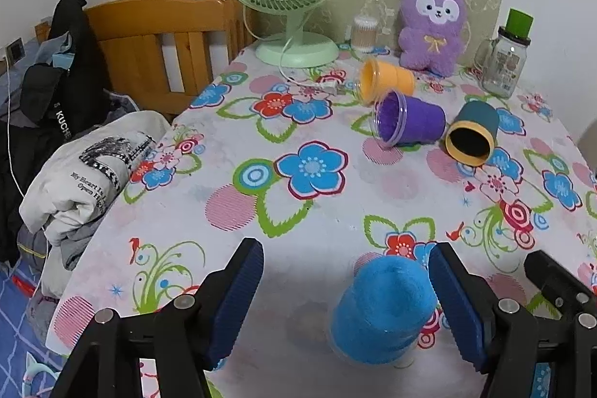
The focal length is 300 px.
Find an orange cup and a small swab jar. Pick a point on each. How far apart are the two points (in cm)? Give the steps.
Orange cup: pixel (384, 75), depth ≈ 42.1 cm
Small swab jar: pixel (365, 32), depth ≈ 60.0 cm
Difference across the image ≈ 15.7 cm
Depth difference = 60.0 - 42.1 = 17.9 cm
Distance = sqrt(difference across the image^2 + depth difference^2) = sqrt(15.7^2 + 17.9^2) = 23.8 cm
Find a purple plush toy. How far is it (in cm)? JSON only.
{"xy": [433, 25], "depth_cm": 52.3}
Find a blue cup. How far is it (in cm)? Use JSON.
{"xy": [382, 309], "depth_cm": 15.5}
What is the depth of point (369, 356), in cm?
17.4
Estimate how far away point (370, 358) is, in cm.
17.9
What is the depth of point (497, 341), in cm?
6.3
